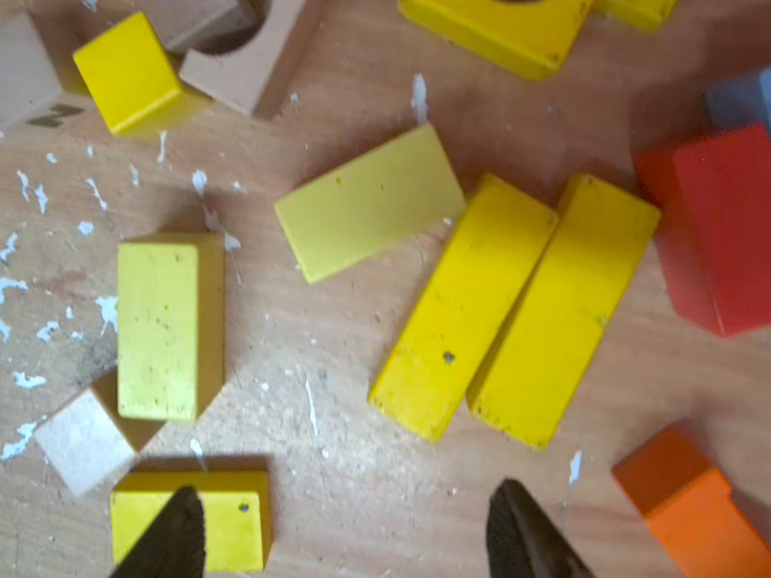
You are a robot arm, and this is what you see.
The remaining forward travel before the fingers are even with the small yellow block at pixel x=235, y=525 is 7 centimeters.
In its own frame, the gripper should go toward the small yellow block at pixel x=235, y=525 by 5 centimeters left and 10 centimeters down.
